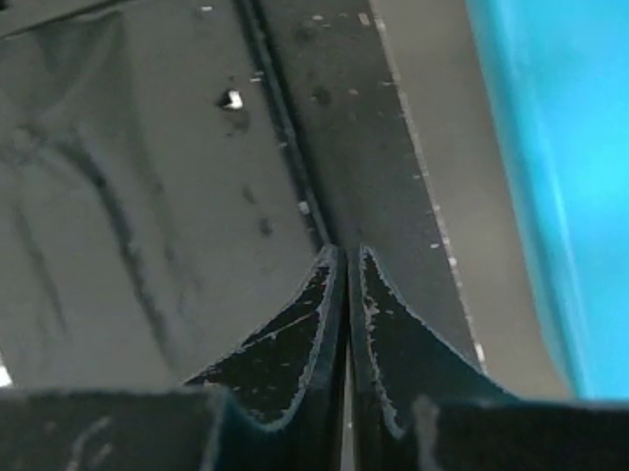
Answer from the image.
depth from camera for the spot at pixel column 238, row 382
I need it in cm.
8.1 cm
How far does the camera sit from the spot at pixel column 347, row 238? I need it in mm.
239 mm
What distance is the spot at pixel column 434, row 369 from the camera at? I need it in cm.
8.4 cm
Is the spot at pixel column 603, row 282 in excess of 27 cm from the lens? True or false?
false
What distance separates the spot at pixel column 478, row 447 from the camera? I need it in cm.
3.3 cm
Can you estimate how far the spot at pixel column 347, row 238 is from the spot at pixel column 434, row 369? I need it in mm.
155 mm
